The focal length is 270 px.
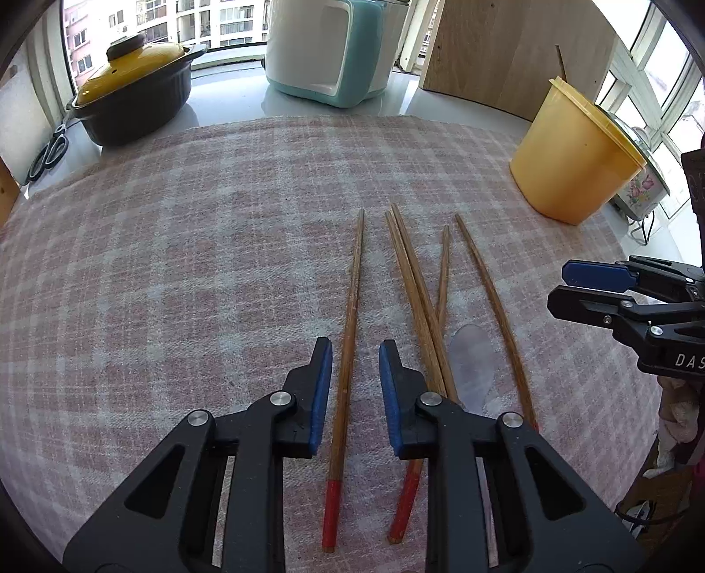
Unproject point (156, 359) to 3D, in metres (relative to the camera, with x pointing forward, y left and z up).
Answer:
(0.121, 0.114, -0.047)

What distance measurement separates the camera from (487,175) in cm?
26.0

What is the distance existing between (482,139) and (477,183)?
0.11 metres

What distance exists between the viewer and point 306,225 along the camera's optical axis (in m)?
0.18

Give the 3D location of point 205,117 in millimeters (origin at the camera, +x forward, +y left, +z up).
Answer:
(234, 168, 183)

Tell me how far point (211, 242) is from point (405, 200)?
0.15m

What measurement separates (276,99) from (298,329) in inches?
10.94

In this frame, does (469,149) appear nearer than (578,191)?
No

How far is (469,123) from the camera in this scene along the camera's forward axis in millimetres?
328

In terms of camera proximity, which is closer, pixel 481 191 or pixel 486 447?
pixel 486 447

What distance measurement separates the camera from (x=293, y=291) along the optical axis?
6.23 inches

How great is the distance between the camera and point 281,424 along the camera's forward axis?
69mm

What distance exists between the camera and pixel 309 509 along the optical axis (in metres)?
0.10

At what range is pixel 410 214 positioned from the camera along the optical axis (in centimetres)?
20.5

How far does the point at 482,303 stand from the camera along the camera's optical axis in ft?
0.59

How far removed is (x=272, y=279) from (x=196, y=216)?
0.264 ft

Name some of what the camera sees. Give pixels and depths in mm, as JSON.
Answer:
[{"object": "checked cloth", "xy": [176, 265], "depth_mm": 150}]

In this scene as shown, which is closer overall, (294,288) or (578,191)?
(294,288)
